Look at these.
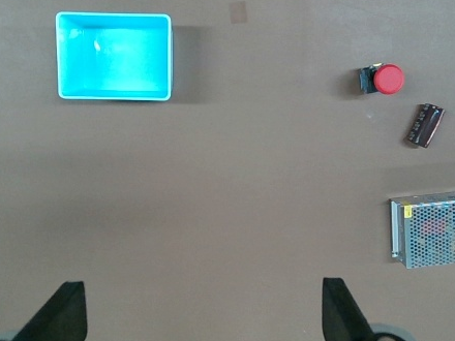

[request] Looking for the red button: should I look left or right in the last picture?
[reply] right
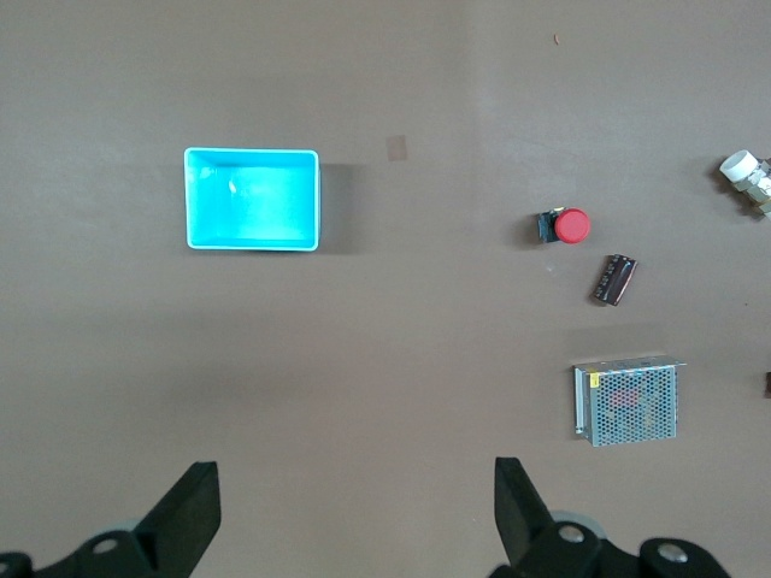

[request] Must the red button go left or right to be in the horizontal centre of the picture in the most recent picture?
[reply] left
